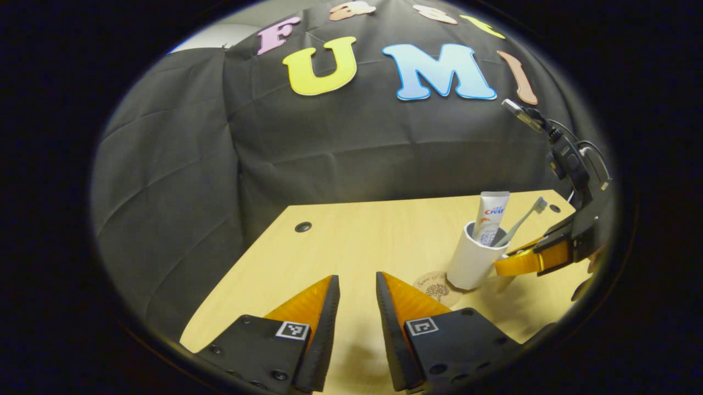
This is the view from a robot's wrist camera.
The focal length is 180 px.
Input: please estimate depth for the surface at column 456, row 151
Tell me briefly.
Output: Close to 55.2 centimeters.
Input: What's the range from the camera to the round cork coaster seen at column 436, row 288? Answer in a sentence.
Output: It's about 24.6 centimeters away.
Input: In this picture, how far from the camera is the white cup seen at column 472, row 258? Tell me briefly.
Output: Estimated at 19.4 centimeters.
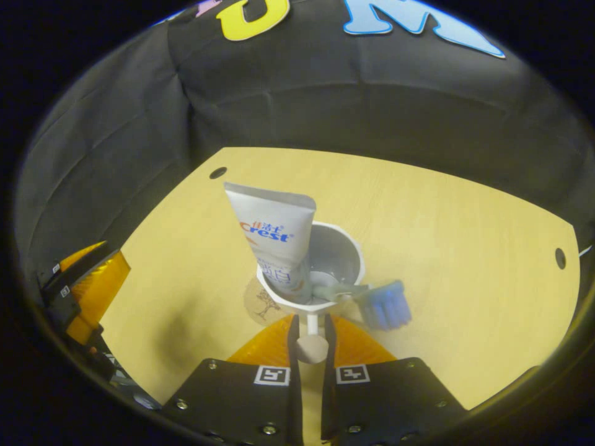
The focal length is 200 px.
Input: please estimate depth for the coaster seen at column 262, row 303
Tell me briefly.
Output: Close to 22.7 centimeters.
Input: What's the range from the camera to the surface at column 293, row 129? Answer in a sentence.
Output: It's about 51.8 centimeters away.
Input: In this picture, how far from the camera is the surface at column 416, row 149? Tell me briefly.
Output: Estimated at 37.3 centimeters.
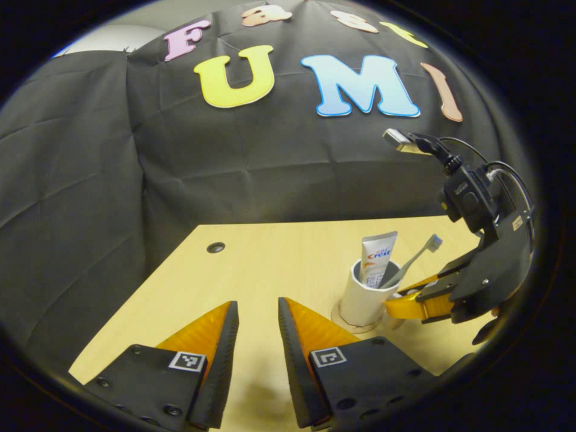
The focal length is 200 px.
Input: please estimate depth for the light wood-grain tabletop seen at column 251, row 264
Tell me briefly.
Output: Close to 43.3 centimeters.
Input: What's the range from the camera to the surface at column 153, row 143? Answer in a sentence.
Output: It's about 62.8 centimeters away.
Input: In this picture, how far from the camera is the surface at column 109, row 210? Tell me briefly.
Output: Estimated at 52.7 centimeters.
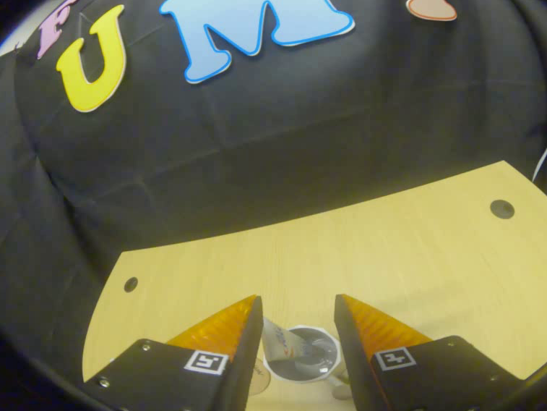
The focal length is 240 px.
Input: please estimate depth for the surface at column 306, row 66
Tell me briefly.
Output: Close to 34.5 centimeters.
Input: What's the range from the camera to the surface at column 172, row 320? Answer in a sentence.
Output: It's about 32.5 centimeters away.
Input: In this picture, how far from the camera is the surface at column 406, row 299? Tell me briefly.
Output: Estimated at 25.7 centimeters.
